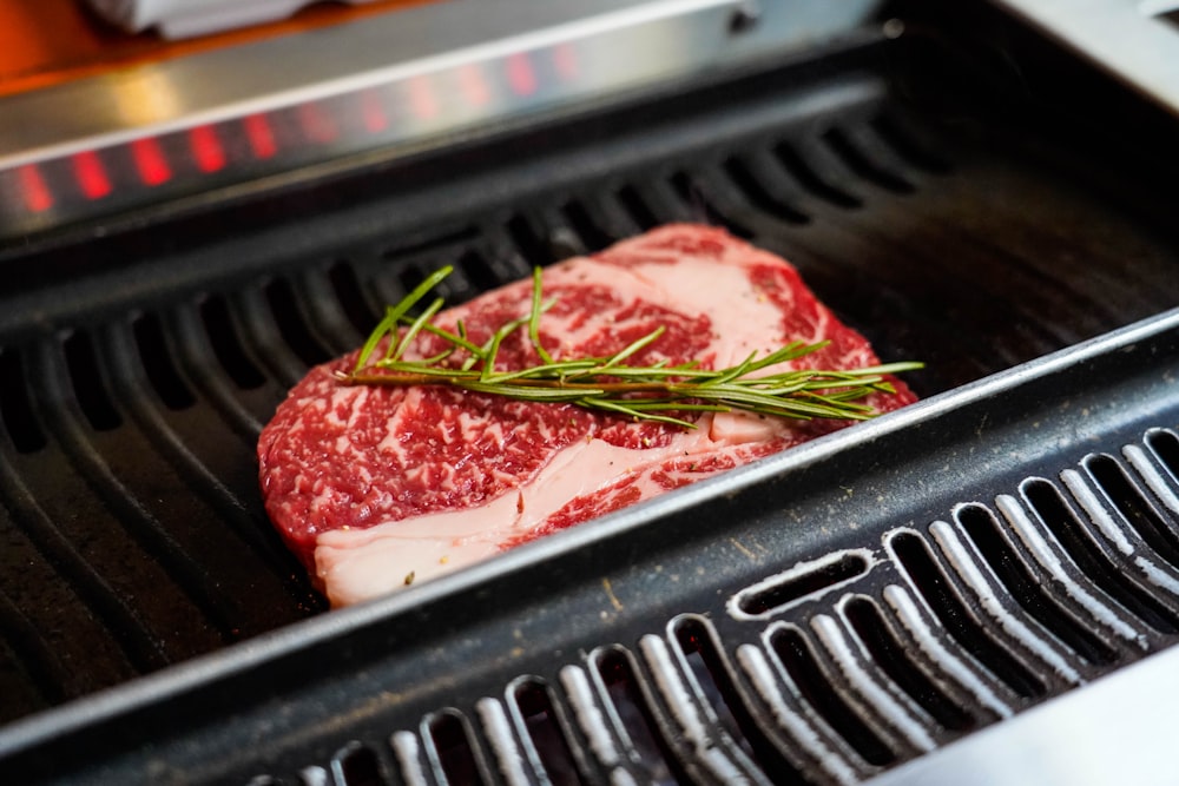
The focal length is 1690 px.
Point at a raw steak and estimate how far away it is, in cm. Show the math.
Position in the image: (537, 456)
Edges: (277, 527), (815, 301)
Apparent size = √((815 - 277)² + (527 - 301)²) = 584 px
Physical size ≈ 14.0 cm
Distance from the camera = focal length × physical size / apparent size = 1690 × 14.0 / 584 = 40.5 cm
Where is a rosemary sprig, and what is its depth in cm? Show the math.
Position in the image: (611, 370)
Edges: (366, 347), (922, 365)
Apparent size = √((922 - 366)² + (365 - 347)²) = 556 px
Physical size ≈ 13.5 cm
Distance from the camera = focal length × physical size / apparent size = 1690 × 13.5 / 556 = 41.0 cm
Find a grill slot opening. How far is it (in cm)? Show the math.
Position in the image: (961, 616)
Edges: (893, 537), (1031, 697)
Apparent size = √((1031 - 893)² + (697 - 537)²) = 211 px
Physical size ≈ 4.8 cm
Distance from the camera = focal length × physical size / apparent size = 1690 × 4.8 / 211 = 38.4 cm
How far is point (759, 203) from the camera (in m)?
0.514
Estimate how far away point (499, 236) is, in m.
0.493
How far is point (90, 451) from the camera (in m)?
0.423
